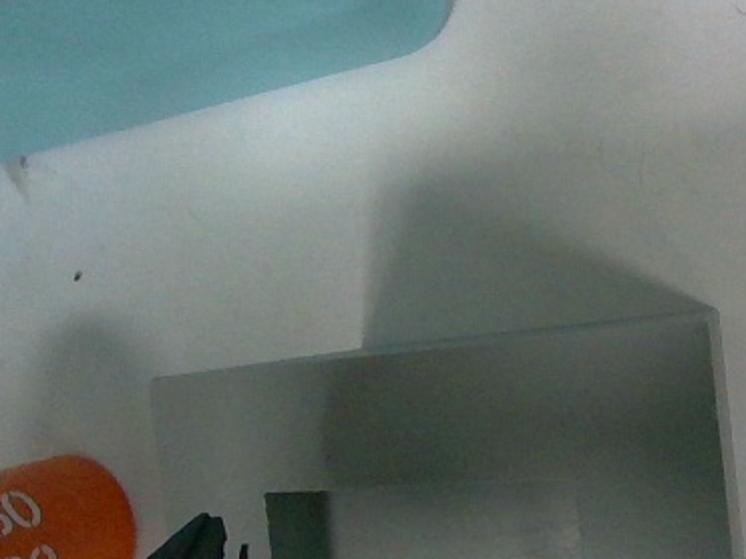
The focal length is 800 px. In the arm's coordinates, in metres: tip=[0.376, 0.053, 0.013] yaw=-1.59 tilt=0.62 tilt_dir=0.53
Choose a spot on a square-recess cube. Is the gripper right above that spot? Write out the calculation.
Square-recess cube: pixel (632, 451)
Where the gripper would land: (541, 500)
Gap right in the picture ≈ 0.013 m
Gap up in the picture ≈ 0.007 m
Picture right, in the arm's axes = (cos(yaw), sin(yaw)) = (cos(-1.59), sin(-1.59)) = (-0.019, -1.000)
Picture up, in the arm's axes = (-sin(yaw), cos(yaw)) = (1.000, -0.019)
Move = gap right × picture right + gap up × picture up = 0.013 × (-0.019, -1.000) + 0.007 × (1.000, -0.019) = (0.007, -0.013) m
Target = tip + move = (0.376, 0.053) + (0.007, -0.013) = (0.383, 0.040) m
Distance to move = √(0.007² + (-0.013)²) = 0.015 m
Lined up (within 0.02 m)? 0.015 < 0.02, so yes
